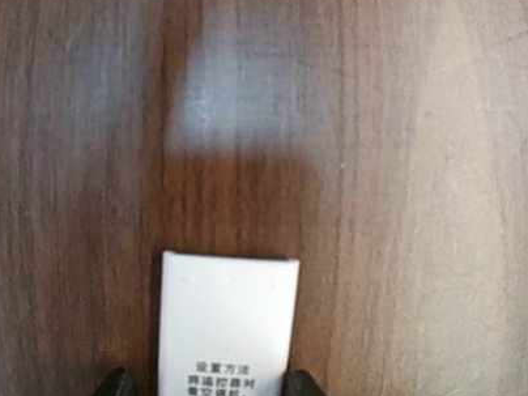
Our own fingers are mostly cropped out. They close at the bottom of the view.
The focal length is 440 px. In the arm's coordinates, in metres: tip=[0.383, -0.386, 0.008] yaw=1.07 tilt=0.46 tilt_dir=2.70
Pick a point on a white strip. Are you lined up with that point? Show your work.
White strip: pixel (228, 306)
Spot straight below the gripper: (210, 390)
Offset right in the picture ~ 0.004 m
Offset up in the picture ~ 0.023 m
Picture right, in the arm's axes = (cos(yaw), sin(yaw)) = (cos(1.07), sin(1.07)) = (0.480, 0.877)
Picture up, in the arm's axes = (-sin(yaw), cos(yaw)) = (-0.877, 0.480)
Move = offset right * picture right + offset up * picture up = 0.004 * (0.480, 0.877) + 0.023 * (-0.877, 0.480) = (-0.018, 0.015) m
Target = tip + move = (0.383, -0.386) + (-0.018, 0.015) = (0.365, -0.371) m
Length of the move = sqrt((-0.018)**2 + 0.015**2) = 0.023 m
Lined up (within 0.02 m)? 0.023 >= 0.02, so no
